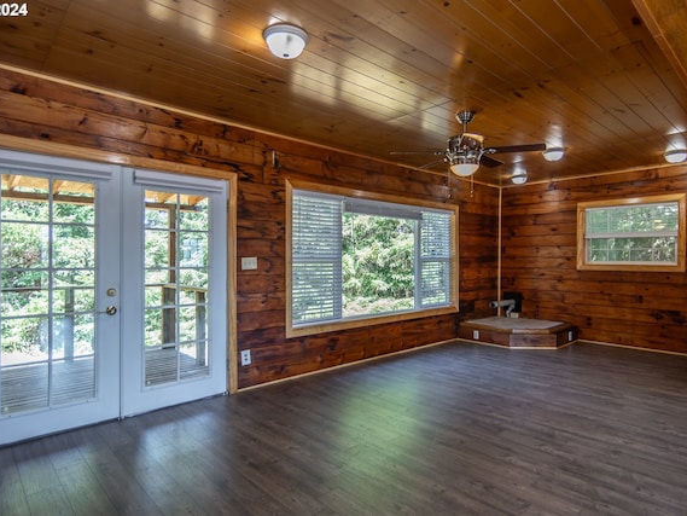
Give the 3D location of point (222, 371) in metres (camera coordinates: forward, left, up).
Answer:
(3.97, 1.11, -1.05)

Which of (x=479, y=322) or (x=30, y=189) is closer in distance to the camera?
(x=30, y=189)

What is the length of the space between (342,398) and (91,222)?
2492 millimetres

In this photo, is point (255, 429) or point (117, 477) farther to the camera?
point (255, 429)

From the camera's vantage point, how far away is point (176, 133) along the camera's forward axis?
3681mm

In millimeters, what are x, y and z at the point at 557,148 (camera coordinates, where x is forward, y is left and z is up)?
(4597, -2347, 1204)

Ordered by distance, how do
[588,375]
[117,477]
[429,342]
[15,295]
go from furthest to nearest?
[429,342], [588,375], [15,295], [117,477]

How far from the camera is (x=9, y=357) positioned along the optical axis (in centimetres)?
297

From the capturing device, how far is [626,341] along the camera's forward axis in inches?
232

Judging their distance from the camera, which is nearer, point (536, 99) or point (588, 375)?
point (536, 99)

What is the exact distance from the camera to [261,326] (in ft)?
13.8

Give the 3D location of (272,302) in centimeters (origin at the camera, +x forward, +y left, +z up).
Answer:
(429, 71, -45)

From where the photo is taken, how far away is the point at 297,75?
298 centimetres

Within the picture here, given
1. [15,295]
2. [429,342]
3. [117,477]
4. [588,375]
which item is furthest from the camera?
[429,342]

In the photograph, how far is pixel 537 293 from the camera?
6788 mm

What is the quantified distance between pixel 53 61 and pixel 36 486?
2.58 metres

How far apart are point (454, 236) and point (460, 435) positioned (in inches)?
152

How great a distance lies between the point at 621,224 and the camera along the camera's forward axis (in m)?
5.96

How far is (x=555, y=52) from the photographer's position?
257 centimetres

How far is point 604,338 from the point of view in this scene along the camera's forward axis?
20.0 ft

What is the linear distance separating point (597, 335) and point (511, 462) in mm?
4474

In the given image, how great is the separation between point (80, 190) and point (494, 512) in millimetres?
3429

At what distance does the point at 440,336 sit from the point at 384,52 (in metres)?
4.47
